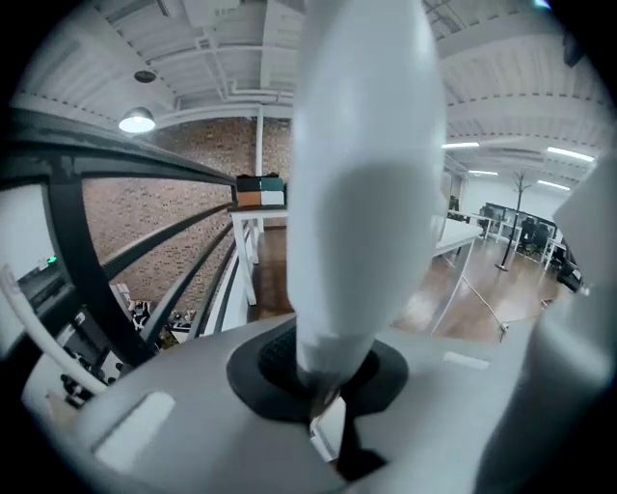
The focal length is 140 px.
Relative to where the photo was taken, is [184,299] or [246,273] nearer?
[246,273]

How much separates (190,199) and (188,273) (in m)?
2.57

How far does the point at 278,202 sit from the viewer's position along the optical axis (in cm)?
85.1

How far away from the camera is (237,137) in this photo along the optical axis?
6.757 ft

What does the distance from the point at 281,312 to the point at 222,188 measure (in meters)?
2.40

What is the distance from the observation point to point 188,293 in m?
2.52

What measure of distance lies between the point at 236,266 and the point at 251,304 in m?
0.38

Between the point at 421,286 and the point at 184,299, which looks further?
the point at 184,299

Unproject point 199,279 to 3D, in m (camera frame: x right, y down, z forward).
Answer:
(-2.283, 0.688, 2.559)

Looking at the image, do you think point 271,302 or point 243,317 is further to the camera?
point 271,302

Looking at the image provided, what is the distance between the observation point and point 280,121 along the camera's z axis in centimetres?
218.0

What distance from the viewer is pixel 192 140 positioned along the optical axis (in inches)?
69.94

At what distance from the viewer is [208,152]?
196.6 cm

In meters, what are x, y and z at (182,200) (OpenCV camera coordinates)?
(-2.253, -0.820, 2.046)

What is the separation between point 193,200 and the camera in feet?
6.99

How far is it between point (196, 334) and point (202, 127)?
3117 millimetres

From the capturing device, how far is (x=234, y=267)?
1159 mm
